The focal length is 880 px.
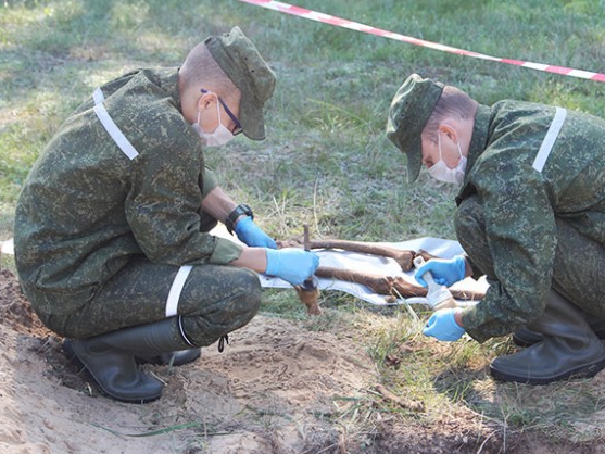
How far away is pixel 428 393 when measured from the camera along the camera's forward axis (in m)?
3.41

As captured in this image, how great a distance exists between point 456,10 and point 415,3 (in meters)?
0.46

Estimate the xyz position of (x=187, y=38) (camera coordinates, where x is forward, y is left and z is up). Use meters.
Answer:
(8.23, 1.08, 1.77)

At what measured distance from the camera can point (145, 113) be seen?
3050 mm

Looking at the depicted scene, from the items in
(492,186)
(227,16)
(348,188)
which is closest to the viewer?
(492,186)

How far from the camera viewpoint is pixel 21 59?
775cm

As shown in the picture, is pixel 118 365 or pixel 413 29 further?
pixel 413 29

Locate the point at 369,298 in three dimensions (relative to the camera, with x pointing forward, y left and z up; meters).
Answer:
(4.15, -0.32, -0.34)

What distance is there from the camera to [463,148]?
3.22 metres

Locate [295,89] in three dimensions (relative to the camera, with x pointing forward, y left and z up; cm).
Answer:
(675, 5, 106)

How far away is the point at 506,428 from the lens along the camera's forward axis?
3.17 m

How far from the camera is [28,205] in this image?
3203mm

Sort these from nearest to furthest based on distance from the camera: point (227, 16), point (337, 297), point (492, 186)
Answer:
point (492, 186) < point (337, 297) < point (227, 16)

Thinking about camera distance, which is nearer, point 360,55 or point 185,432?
point 185,432

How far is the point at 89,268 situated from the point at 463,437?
1.48 meters

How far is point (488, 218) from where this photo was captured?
10.1 feet

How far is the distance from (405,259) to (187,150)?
1614 millimetres

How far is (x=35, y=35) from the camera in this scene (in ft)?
27.4

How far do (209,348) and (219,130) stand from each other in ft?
3.44

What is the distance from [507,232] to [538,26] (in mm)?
5558

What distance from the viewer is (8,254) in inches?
172

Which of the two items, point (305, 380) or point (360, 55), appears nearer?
point (305, 380)

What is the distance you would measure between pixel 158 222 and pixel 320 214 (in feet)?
6.60
